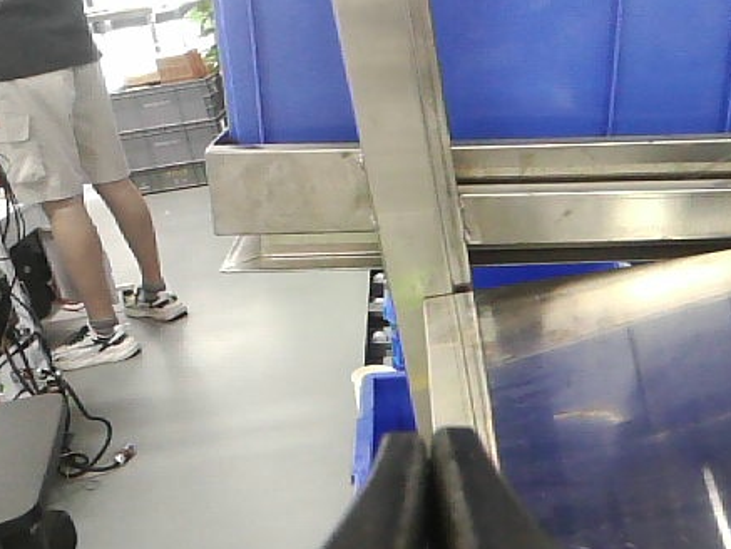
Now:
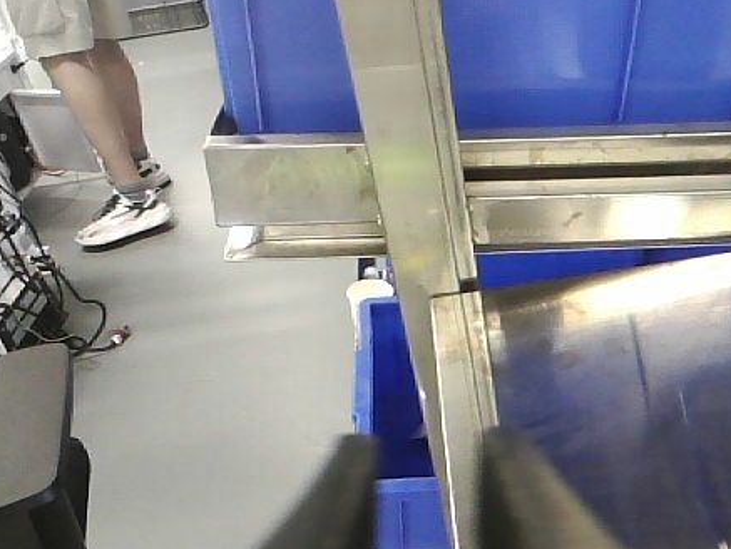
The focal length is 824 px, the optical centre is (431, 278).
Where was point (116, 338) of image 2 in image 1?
[119, 458]
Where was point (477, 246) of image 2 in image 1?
[470, 249]
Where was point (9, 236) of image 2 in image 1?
[21, 350]
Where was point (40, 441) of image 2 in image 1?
[22, 473]
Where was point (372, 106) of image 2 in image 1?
[366, 98]
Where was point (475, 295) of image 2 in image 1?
[469, 294]
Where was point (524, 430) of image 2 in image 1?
[512, 387]
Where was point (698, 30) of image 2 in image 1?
[678, 48]
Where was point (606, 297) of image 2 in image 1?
[599, 289]
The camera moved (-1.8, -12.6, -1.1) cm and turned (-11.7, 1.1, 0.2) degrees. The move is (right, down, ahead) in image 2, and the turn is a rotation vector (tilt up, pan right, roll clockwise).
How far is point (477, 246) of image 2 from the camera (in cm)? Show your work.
In image 1: (470, 249)
Lens distortion: small
With the camera's turn undone = (470, 249) rotated by (11.7, -1.1, -0.2) degrees = (455, 77)
Parallax in y = 77 - 246 = -169 px
Pixels from centre = 77 - 278 = -201 px
Depth = (focal length * move down - pixels from centre * move ahead) / parallax = (824 * (-12.6) - (-201) * (-1.1)) / (-169) = (-10382.4 - 221.1) / (-169) = -10603.5 / (-169) = 62.7 cm
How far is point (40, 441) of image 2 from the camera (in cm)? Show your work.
In image 1: (22, 473)
Lens distortion: small
With the camera's turn undone = (22, 473) rotated by (11.7, -1.1, -0.2) degrees = (14, 304)
Parallax in y = 304 - 441 = -137 px
Pixels from centre = 304 - 278 = 26 px
Depth = (focal length * move down - pixels from centre * move ahead) / parallax = (824 * (-12.6) - 26 * (-1.1)) / (-137) = (-10382.4 - (-28.6)) / (-137) = -10353.8 / (-137) = 75.6 cm
